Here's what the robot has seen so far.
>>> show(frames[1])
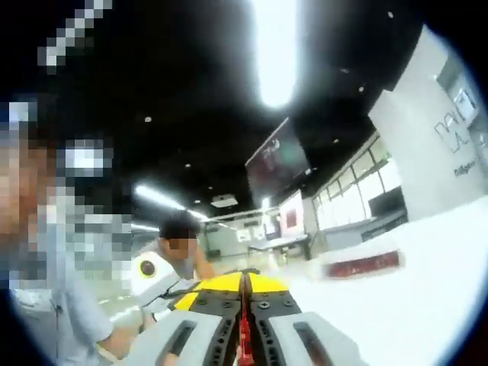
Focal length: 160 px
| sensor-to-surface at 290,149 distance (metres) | 0.82 |
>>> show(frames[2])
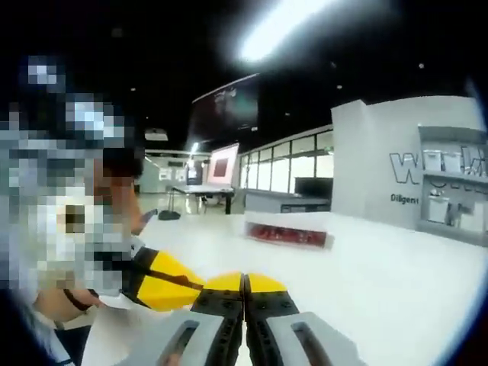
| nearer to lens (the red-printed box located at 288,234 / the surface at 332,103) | red-printed box located at 288,234 |
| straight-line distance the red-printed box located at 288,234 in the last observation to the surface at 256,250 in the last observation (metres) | 0.12 |
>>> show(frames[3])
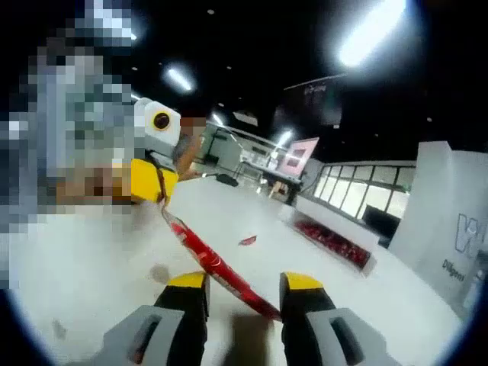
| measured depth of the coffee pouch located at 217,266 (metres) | 0.09 |
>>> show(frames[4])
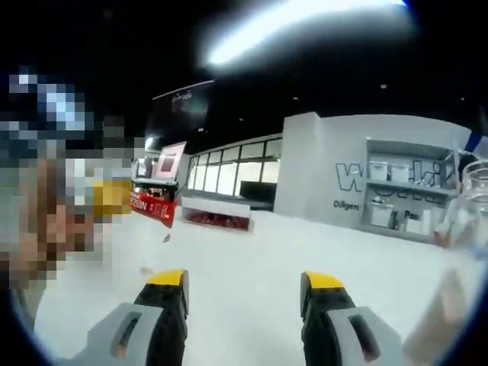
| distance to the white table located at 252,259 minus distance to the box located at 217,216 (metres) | -0.25 |
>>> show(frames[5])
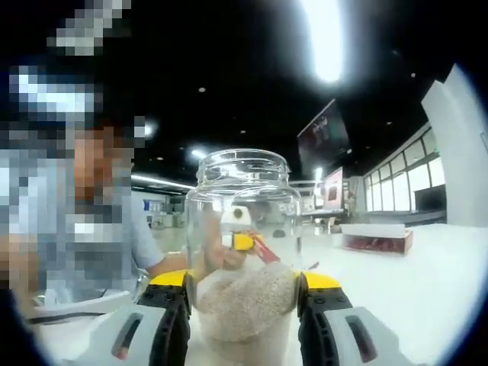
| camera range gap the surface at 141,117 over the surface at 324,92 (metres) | 0.44 |
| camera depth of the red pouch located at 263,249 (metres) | 0.08 |
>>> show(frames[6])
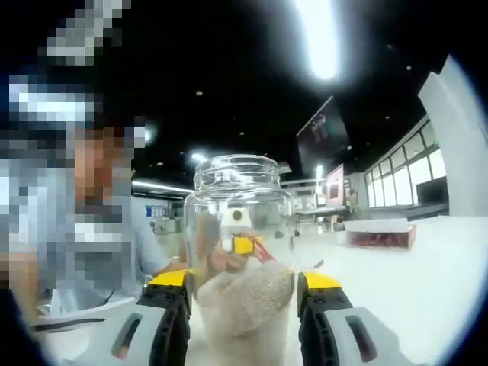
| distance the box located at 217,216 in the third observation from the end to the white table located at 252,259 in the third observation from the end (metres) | 0.28 |
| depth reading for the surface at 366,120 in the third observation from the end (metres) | 1.92 |
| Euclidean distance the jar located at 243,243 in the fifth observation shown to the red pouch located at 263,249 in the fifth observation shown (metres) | 0.01 |
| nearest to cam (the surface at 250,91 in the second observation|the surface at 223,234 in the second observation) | surface at 223,234 in the second observation |
